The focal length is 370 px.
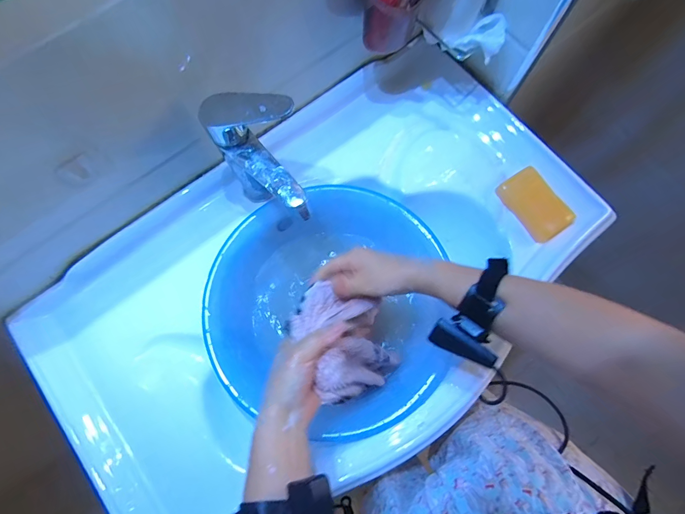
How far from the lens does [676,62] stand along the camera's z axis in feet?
2.461

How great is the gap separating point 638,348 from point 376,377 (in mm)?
294

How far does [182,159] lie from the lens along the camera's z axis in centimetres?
50.4

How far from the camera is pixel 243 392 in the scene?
501 mm

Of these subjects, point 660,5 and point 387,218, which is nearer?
point 387,218

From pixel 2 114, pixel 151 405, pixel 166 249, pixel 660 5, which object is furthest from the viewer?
pixel 660 5

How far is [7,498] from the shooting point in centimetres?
132.3

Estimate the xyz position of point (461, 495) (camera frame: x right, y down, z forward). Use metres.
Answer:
(0.116, 0.232, 0.356)

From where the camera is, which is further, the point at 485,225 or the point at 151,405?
the point at 485,225

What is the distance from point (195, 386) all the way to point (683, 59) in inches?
42.65

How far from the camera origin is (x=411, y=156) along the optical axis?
0.598 m

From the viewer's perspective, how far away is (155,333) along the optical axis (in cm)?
53.2

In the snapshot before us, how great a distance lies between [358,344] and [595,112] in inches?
41.58

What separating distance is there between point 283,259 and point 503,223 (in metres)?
0.354

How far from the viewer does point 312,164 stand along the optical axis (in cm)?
58.8

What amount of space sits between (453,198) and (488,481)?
381 mm

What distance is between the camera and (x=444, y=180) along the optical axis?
588 mm

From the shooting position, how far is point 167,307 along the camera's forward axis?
0.542m

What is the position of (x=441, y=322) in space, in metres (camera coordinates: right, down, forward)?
(0.107, 0.071, 0.397)

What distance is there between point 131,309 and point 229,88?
34.3 centimetres

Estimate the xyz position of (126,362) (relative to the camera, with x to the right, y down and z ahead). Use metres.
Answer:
(-0.303, 0.148, 0.514)

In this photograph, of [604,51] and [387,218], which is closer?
[387,218]

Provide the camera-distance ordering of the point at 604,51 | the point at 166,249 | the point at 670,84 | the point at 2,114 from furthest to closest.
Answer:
the point at 604,51 → the point at 670,84 → the point at 166,249 → the point at 2,114
